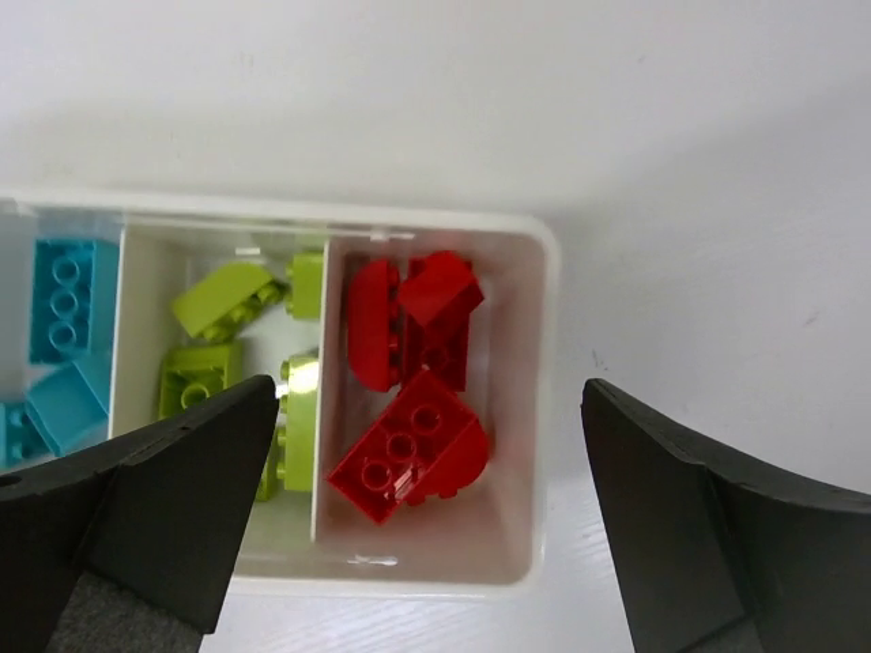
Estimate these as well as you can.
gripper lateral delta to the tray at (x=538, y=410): 3.9 cm to the right
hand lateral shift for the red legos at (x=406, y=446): 1.1 cm to the left
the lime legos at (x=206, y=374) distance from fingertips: 15.3 cm
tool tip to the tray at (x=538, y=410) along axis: 2.1 cm
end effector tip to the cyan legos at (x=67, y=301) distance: 21.8 cm
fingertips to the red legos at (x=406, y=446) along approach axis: 1.8 cm
